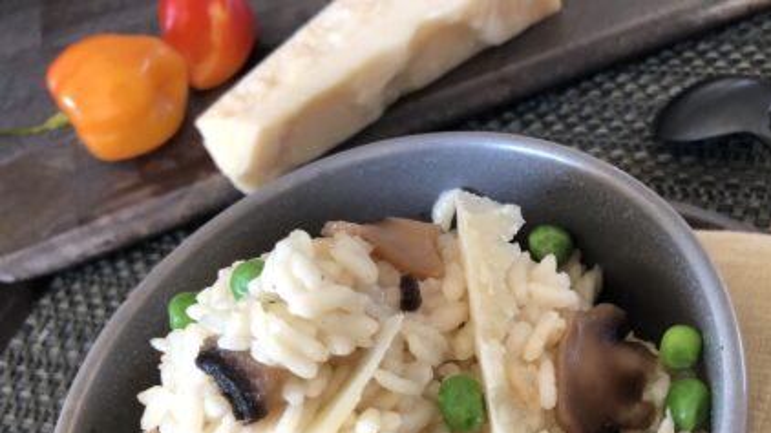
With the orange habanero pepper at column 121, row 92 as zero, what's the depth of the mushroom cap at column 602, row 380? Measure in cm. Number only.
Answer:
-15.3
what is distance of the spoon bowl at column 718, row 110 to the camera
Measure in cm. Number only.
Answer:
50.0
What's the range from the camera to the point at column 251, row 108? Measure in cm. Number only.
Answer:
52.3
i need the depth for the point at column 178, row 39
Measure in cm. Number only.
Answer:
56.3
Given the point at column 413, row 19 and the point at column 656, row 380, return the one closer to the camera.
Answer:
point at column 656, row 380
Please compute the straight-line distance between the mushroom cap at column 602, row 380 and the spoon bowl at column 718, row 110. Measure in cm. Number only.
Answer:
14.7
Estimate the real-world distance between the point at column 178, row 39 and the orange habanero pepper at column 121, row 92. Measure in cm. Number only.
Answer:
3.6
